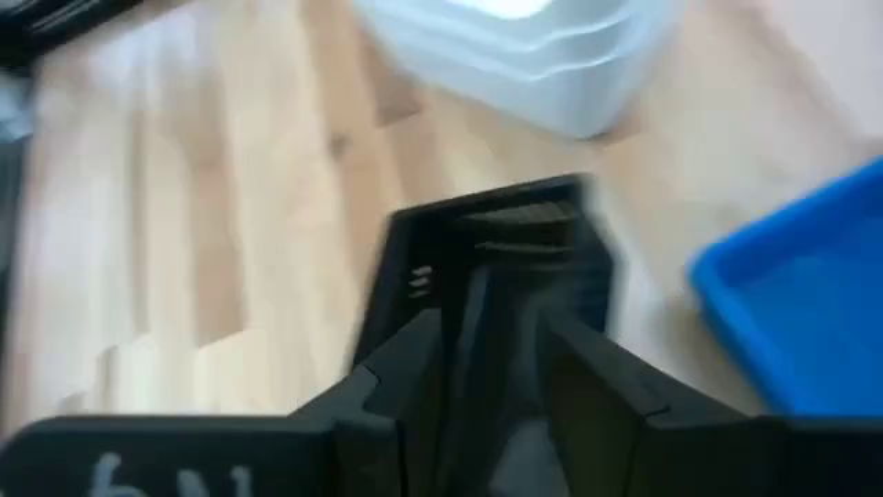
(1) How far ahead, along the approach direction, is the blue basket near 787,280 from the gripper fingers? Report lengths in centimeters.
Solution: Roughly 12 centimeters.
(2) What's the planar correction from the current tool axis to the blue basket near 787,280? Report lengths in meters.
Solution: 0.17 meters right, then 0.04 meters down.
